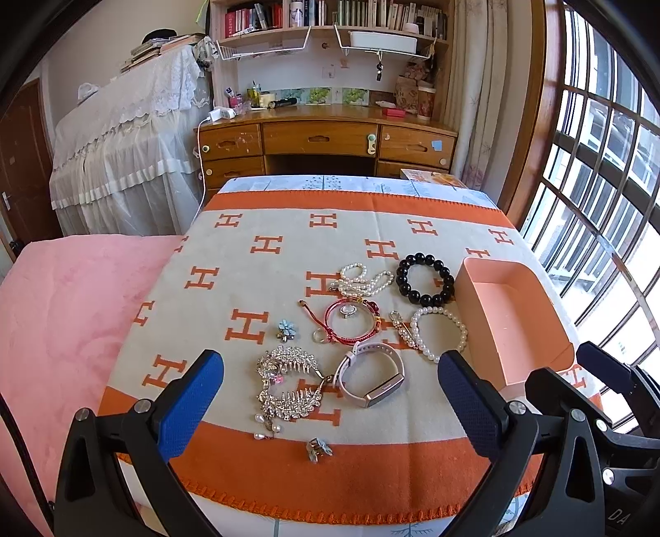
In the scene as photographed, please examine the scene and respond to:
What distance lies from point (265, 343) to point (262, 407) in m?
0.07

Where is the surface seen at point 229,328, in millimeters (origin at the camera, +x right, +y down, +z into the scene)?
(-113, 55, 274)

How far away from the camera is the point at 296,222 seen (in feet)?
1.38

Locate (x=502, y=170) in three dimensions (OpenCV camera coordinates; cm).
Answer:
(69.2, -43.6, 76.2)

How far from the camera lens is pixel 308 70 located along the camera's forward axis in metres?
1.09

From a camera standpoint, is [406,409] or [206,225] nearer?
[406,409]

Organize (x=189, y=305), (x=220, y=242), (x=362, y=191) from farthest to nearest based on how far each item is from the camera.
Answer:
(x=362, y=191)
(x=220, y=242)
(x=189, y=305)

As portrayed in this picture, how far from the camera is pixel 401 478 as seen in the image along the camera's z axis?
16.3 cm

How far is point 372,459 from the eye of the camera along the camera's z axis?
17.8cm

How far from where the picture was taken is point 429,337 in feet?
0.87

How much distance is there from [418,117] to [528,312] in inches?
43.86

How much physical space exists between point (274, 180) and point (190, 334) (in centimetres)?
41.4

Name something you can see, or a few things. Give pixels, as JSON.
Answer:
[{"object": "small ring", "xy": [347, 310]}]

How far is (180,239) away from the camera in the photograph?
613 mm

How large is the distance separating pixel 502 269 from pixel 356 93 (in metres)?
1.39

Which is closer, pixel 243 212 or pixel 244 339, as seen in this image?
pixel 244 339

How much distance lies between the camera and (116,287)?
48.3 centimetres

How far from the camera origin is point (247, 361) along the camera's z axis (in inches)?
9.69
